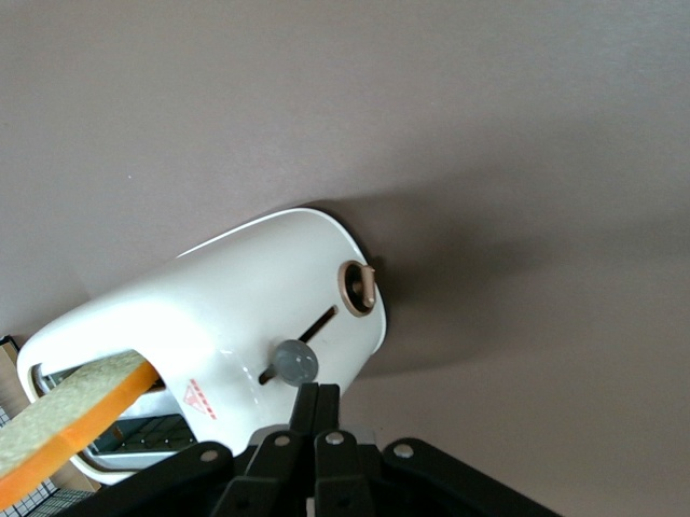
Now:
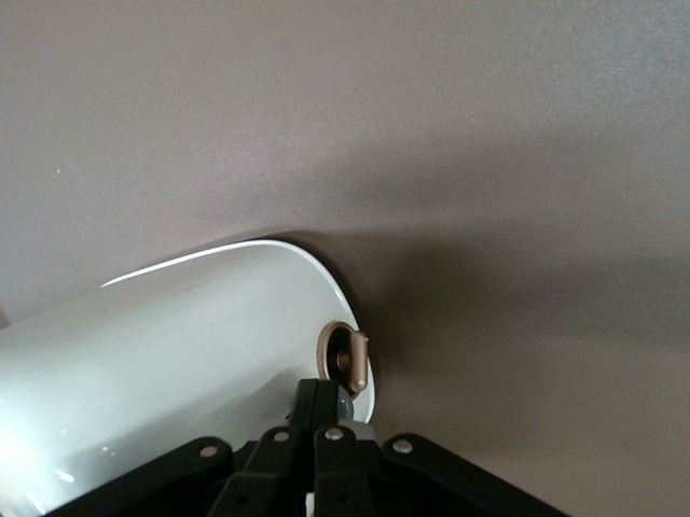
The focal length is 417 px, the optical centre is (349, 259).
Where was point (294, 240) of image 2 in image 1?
[315, 206]
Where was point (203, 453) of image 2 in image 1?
on the gripper
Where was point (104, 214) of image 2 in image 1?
[166, 206]
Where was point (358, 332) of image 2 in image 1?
[367, 266]
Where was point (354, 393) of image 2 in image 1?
[367, 309]
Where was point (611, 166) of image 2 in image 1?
[533, 126]
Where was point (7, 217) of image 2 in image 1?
[89, 217]
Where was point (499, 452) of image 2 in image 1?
[484, 353]
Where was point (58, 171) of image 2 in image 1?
[128, 176]
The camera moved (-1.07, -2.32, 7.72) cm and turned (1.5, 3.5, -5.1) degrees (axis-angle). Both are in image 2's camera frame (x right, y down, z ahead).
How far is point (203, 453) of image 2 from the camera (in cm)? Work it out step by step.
Same point in image 1: it moves with the camera, so can't triangulate
Depth by eye ≈ 10.3 cm
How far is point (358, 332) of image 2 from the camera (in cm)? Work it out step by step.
Same point in image 1: (367, 266)
Lens distortion: small
With the camera's turn undone = (367, 266) rotated by (-1.5, -3.5, 5.1) degrees = (340, 277)
Parallax in y = 277 - 332 = -55 px
Pixels from centre = 277 - 259 = 18 px
Depth = (focal length · move down - pixels from centre · move ahead) / parallax = (417 · (-2.32) - 18 · 7.72) / (-55) = (-967.44 - 138.96) / (-55) = -1106.4 / (-55) = 20.1 cm
